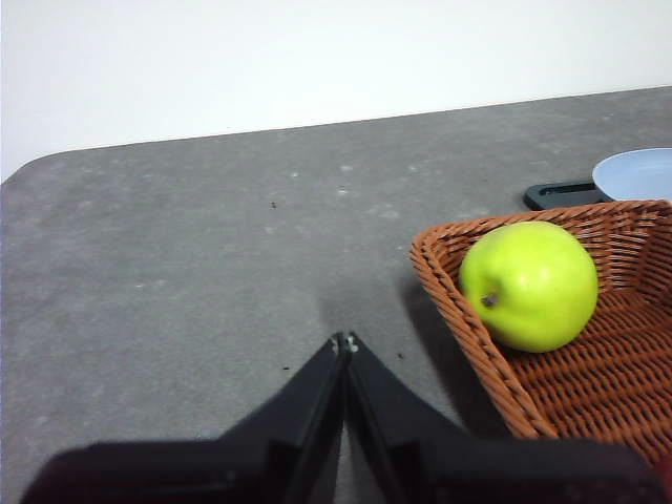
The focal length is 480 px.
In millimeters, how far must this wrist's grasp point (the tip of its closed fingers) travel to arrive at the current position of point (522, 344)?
159

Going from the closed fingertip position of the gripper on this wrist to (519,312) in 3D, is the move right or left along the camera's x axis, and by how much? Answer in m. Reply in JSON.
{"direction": "right", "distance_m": 0.090}

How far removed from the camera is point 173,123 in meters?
0.725

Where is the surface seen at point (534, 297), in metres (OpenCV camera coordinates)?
(0.097, 0.023, 0.244)

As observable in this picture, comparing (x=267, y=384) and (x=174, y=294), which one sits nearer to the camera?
(x=267, y=384)

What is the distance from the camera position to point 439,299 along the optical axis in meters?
0.252

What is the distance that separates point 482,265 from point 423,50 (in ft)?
1.879

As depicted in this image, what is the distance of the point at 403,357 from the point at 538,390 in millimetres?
82

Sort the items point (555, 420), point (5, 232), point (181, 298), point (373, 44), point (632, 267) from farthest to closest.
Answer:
point (373, 44)
point (5, 232)
point (181, 298)
point (632, 267)
point (555, 420)

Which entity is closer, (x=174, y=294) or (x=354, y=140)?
(x=174, y=294)

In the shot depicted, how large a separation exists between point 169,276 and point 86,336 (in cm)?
8.2

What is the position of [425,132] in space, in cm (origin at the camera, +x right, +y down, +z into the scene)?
(11.9, -17.6, 69.9)

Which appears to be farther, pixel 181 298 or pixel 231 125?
pixel 231 125

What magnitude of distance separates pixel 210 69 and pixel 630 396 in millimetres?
656

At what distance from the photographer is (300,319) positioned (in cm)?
34.6

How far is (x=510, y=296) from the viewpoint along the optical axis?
0.808 ft

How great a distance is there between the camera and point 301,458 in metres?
0.074

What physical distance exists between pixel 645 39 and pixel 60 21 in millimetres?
888

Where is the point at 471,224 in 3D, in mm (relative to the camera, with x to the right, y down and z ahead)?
(85, -19, 319)

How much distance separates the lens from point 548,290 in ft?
0.802

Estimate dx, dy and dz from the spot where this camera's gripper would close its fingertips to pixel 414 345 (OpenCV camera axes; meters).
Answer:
(0.046, 0.035, 0.183)

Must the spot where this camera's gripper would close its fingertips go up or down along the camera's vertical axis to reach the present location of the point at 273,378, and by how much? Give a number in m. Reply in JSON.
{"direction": "down", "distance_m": 0.052}

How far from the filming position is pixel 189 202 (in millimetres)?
535

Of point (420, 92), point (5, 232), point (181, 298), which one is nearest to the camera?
point (181, 298)

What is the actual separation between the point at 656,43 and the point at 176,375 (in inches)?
35.61

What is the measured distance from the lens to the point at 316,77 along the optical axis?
0.727m

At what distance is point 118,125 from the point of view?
2.337 feet
